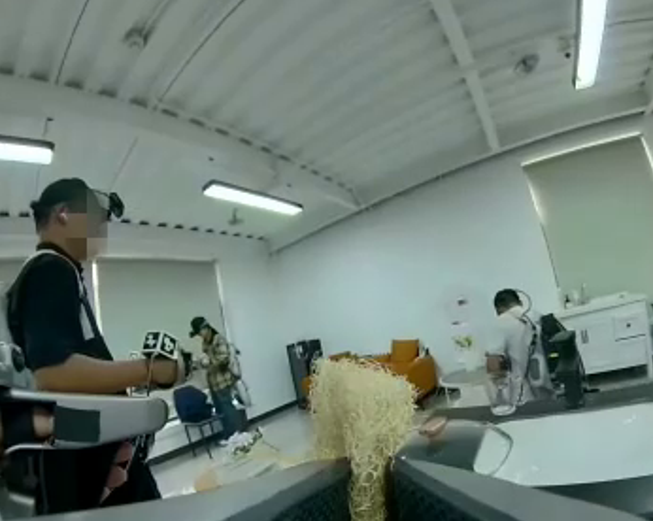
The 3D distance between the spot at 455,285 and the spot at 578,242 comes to 1.47 m.
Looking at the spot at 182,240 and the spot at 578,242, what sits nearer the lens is the spot at 578,242.
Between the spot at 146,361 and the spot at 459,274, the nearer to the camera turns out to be the spot at 146,361.
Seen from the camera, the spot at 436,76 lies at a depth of 2.08 m.
